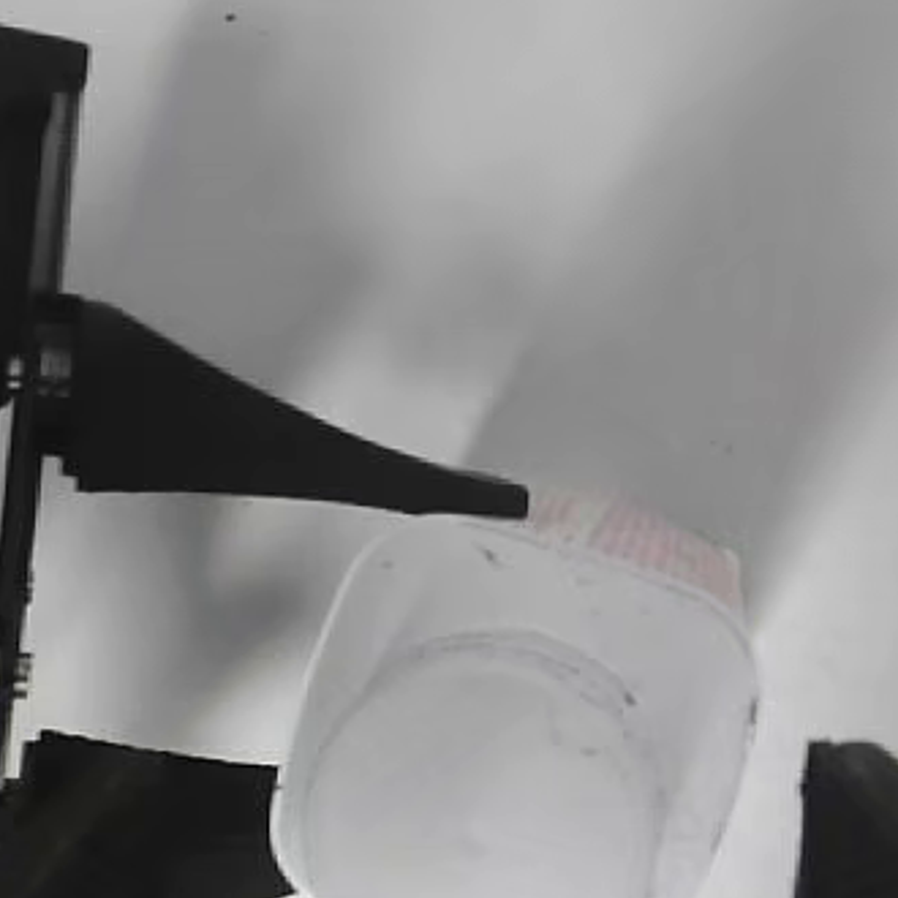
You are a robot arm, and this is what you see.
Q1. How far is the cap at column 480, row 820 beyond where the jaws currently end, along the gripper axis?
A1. Approx. 0.023 metres

